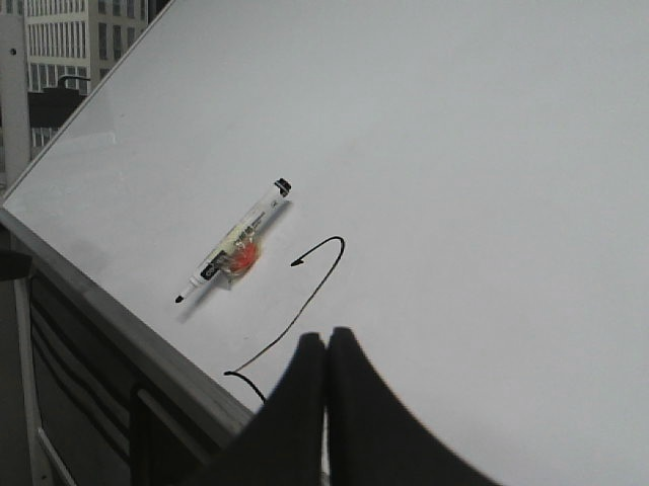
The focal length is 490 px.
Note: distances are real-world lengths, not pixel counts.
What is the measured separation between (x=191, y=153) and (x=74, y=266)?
18.9 cm

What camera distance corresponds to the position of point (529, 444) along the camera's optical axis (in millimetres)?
251

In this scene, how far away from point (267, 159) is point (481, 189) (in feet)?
0.77

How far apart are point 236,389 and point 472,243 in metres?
0.20

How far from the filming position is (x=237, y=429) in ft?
1.10

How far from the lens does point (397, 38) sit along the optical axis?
1.625ft

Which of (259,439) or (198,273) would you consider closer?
(259,439)

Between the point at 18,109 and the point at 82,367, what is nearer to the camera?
the point at 82,367

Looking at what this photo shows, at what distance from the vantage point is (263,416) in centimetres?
7.8

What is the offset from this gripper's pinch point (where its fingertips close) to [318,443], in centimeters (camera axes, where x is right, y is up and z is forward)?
(-0.2, 0.2, -4.6)

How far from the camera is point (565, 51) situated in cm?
37.2

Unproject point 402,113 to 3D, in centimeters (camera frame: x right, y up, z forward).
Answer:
(6.4, 10.3, 43.1)

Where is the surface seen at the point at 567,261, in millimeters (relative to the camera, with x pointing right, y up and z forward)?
(137, -17, 287)

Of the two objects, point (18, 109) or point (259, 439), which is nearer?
point (259, 439)

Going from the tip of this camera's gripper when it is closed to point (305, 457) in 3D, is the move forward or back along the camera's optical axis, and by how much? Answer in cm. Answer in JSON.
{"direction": "back", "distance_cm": 5.1}

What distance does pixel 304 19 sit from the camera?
0.61 metres

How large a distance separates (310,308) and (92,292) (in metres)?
0.28

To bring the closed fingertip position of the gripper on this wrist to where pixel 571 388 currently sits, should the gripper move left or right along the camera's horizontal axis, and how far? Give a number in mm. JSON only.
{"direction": "right", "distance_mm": 122}

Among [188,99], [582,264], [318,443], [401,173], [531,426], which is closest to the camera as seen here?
[318,443]

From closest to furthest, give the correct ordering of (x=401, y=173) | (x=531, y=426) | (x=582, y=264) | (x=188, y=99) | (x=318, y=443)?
(x=318, y=443), (x=531, y=426), (x=582, y=264), (x=401, y=173), (x=188, y=99)

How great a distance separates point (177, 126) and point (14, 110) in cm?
33.5

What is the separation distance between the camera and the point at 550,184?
0.32 metres

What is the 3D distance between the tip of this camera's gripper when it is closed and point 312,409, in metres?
0.04

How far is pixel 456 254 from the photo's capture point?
1.077 feet

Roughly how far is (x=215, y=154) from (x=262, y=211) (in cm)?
16.5

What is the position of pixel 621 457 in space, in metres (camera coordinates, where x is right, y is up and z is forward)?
(0.134, -0.103, 0.229)

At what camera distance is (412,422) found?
7.6 cm
